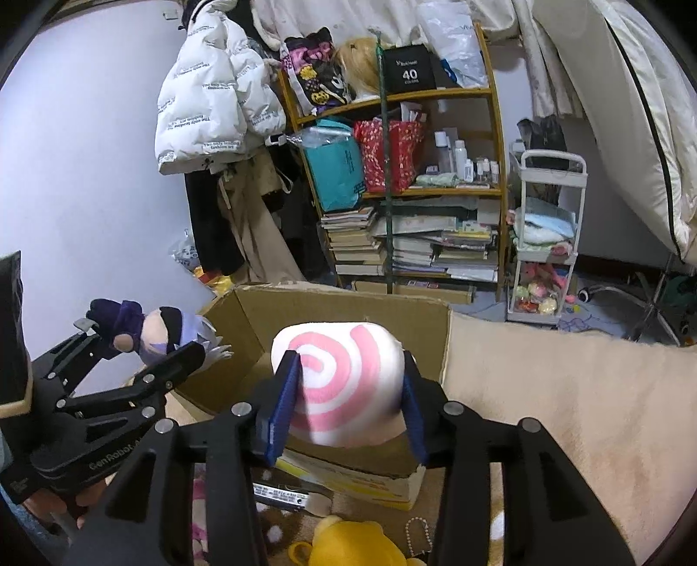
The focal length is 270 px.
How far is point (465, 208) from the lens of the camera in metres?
0.853

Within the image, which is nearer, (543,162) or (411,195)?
(543,162)

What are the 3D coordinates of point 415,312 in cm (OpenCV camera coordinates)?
(5.8, 2.0, 22.4)

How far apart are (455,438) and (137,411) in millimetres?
129

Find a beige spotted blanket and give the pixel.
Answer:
[566,413]

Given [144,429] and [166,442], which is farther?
[144,429]

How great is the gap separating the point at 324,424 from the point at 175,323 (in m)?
0.126

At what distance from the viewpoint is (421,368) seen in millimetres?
254

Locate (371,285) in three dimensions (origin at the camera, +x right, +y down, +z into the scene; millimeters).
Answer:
(100, -12, 1112)

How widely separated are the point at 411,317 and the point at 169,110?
0.879m

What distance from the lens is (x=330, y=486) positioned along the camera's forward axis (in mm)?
176

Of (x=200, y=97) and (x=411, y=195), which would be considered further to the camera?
(x=411, y=195)

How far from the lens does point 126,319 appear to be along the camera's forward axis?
13.6 centimetres

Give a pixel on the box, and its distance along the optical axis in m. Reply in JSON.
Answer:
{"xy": [348, 304], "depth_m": 0.250}

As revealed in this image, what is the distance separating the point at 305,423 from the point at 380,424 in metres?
0.030

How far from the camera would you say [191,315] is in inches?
6.65

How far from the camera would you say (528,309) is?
76.6cm

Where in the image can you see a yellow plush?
[348,544]

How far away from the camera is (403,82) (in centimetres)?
62.7

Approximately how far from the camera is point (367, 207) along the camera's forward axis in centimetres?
94.7
